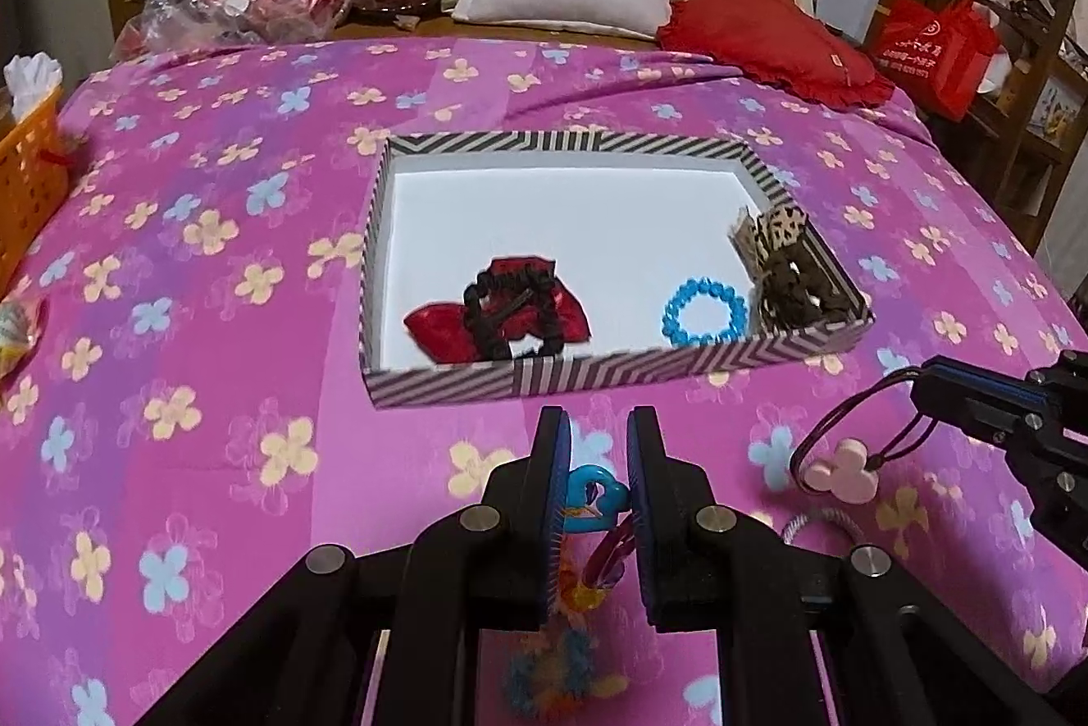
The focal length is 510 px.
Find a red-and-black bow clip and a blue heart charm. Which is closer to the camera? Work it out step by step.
Red-and-black bow clip: pixel (511, 311), depth: about 28.8 cm
Blue heart charm: pixel (593, 493), depth: about 12.3 cm
Compare the depths: 12.3 < 28.8
Closer: blue heart charm
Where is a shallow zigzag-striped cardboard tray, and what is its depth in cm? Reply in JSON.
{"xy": [453, 378], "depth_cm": 24.1}
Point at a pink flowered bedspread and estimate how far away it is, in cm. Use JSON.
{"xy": [191, 266], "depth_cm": 28.4}
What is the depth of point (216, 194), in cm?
34.2
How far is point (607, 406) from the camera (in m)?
0.280
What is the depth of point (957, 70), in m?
0.910
